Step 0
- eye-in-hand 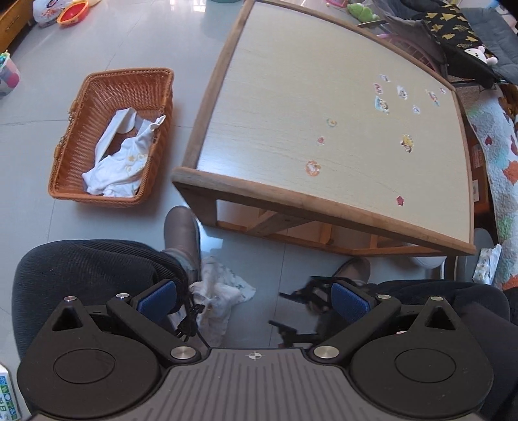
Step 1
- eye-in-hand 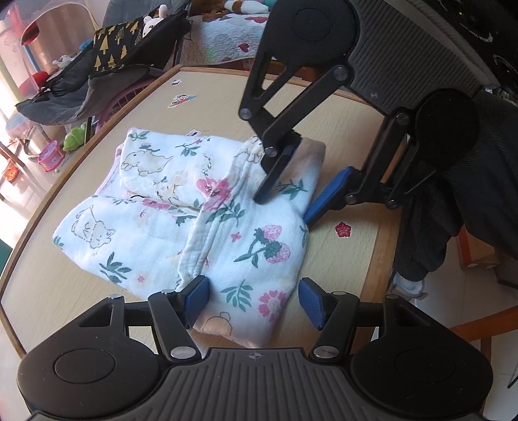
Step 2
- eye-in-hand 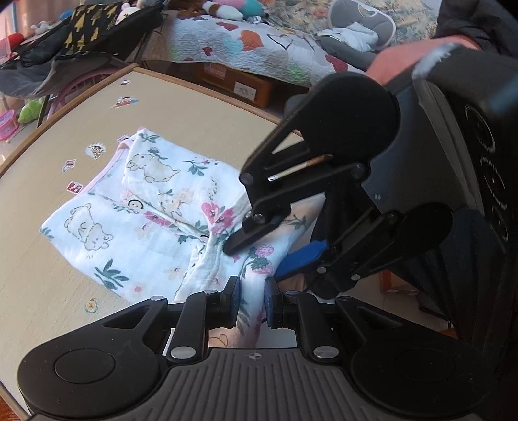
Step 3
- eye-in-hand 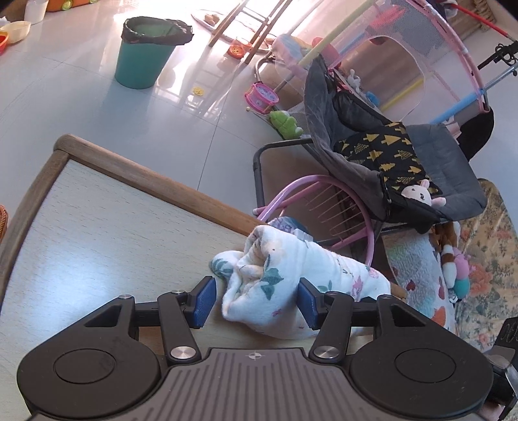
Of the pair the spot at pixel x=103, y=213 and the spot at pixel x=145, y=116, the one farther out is the spot at pixel x=145, y=116.
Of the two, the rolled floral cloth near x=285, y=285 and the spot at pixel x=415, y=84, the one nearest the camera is the rolled floral cloth near x=285, y=285.
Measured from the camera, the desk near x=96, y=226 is 5.1 inches away.
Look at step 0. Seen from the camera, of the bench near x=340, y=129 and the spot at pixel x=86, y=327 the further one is the bench near x=340, y=129.
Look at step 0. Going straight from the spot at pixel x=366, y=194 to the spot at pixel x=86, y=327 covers 11.6 inches.
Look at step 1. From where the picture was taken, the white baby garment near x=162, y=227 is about 6.9 inches away.
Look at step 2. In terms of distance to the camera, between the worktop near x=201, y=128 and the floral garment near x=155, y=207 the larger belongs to the worktop.
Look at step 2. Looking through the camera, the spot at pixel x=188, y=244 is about 7.3 inches away.
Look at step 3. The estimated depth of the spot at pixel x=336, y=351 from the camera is 2.4 inches.
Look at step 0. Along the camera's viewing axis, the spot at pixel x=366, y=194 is 10.8 inches out.
